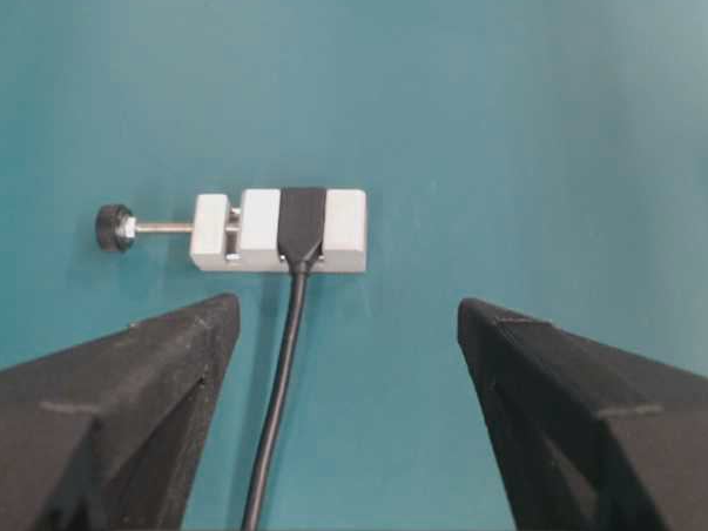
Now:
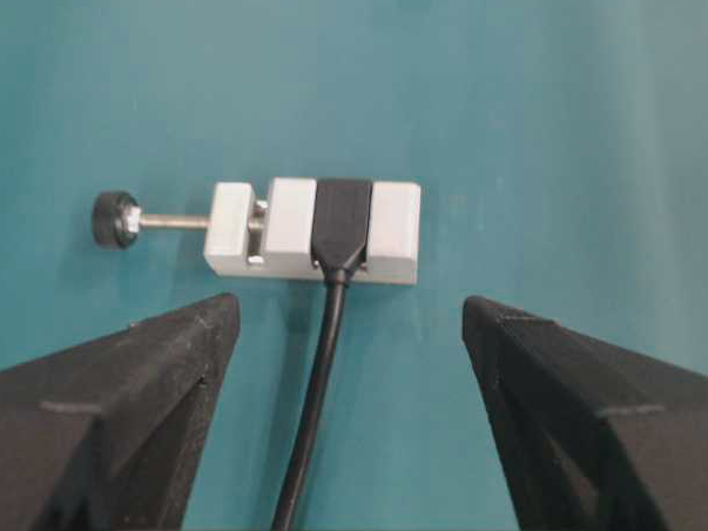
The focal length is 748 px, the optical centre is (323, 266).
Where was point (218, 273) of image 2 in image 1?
[202, 269]
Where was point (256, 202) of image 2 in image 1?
[231, 209]
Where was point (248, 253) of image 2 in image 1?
[226, 251]
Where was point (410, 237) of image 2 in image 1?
[358, 233]
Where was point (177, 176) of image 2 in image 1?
[164, 190]
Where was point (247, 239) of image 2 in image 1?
[225, 240]
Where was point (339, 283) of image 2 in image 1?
[302, 273]
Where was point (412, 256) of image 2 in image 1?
[361, 249]
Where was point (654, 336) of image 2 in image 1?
[558, 306]
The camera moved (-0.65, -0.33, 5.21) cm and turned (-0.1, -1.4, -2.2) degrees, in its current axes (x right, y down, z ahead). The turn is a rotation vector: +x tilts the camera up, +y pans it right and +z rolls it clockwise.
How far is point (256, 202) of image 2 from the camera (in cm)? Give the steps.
In image 1: (231, 209)
Lens distortion: small
With the camera's turn undone = (231, 209) rotated by (0.1, 1.4, 2.2) degrees = (252, 205)
Shift in x = 252 - 256 = -4 px, too small to triangulate
Estimated depth ≈ 26.0 cm
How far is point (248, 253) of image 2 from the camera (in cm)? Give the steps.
In image 1: (226, 251)
Lens distortion: small
With the camera's turn undone = (226, 251) rotated by (0.1, 1.4, 2.2) degrees = (245, 246)
Shift in y = 246 - 253 = -7 px, too small to triangulate
Estimated depth ≈ 24.5 cm
